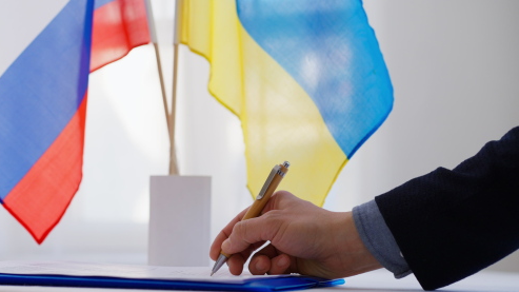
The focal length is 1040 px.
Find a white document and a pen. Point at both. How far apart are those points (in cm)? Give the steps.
White document: pixel (108, 271), depth ≈ 97.4 cm
Pen: pixel (258, 203), depth ≈ 106.1 cm
Gap across the image ≈ 15.6 cm
Depth gap = 106.1 - 97.4 = 8.7 cm
Total distance = √(gap across the image² + depth gap²) = √(15.6² + 8.7²) = 17.9 cm
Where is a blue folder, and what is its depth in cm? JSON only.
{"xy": [146, 283], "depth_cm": 90.5}
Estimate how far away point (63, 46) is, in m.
1.397
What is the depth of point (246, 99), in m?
1.430
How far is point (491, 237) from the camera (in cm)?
90.4
